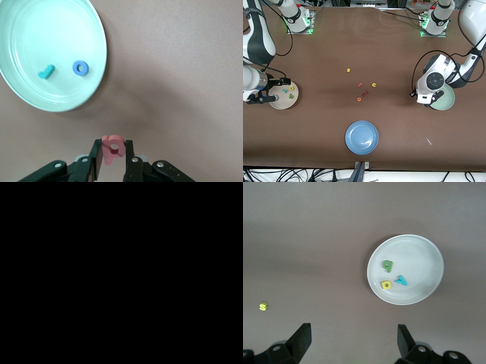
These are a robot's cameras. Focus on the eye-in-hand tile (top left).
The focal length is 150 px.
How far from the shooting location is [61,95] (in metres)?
0.25

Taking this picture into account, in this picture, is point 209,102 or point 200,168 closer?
point 209,102

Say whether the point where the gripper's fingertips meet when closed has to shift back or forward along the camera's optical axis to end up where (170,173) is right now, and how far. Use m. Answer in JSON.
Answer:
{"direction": "back", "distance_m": 0.066}

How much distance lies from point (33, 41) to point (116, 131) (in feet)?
0.68

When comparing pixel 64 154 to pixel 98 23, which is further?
pixel 64 154

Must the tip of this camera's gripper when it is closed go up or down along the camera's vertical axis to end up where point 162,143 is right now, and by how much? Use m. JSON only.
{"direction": "down", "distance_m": 0.023}

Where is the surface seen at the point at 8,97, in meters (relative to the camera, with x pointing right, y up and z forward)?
(-0.228, -0.009, 0.290)

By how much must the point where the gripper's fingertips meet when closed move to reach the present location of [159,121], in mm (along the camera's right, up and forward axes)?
(69, 16, 72)

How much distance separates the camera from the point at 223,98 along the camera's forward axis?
0.21 m

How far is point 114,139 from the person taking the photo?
0.490 feet

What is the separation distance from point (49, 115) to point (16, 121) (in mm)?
83

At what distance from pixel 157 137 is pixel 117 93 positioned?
0.321ft

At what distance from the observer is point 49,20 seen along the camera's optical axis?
0.23 metres

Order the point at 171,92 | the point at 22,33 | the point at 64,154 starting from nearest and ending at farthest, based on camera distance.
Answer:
1. the point at 171,92
2. the point at 22,33
3. the point at 64,154

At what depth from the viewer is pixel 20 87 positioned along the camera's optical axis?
252 millimetres

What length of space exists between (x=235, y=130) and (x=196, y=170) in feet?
0.30

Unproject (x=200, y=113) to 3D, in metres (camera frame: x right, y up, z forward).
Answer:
(0.118, -0.032, 0.221)

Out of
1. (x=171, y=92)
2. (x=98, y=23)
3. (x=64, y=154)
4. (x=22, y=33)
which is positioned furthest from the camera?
(x=64, y=154)

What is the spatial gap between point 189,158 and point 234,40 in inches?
7.34

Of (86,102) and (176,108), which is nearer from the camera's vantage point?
(176,108)

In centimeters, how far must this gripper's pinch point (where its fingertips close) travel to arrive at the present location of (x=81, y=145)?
13.9

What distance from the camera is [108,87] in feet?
0.79

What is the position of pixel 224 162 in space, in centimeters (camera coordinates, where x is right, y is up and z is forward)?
(16.0, -11.0, 23.0)

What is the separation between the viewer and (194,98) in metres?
0.22

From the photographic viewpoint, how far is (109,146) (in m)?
0.15

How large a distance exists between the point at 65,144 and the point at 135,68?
7.90 inches

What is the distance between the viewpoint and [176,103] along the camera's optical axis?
22.5 centimetres
